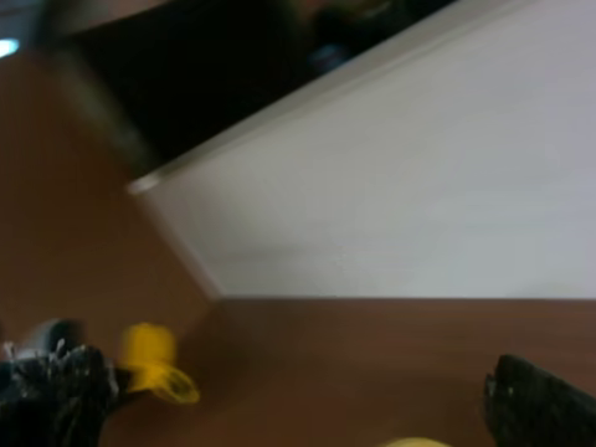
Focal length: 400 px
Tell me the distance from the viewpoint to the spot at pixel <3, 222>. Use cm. About 84.2 cm
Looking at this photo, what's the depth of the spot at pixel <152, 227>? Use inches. About 41.7 in
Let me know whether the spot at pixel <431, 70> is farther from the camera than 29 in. No
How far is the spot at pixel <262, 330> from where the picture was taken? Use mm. About 852 mm
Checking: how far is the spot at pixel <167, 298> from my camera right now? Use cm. About 106.7 cm
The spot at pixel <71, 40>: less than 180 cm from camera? Yes
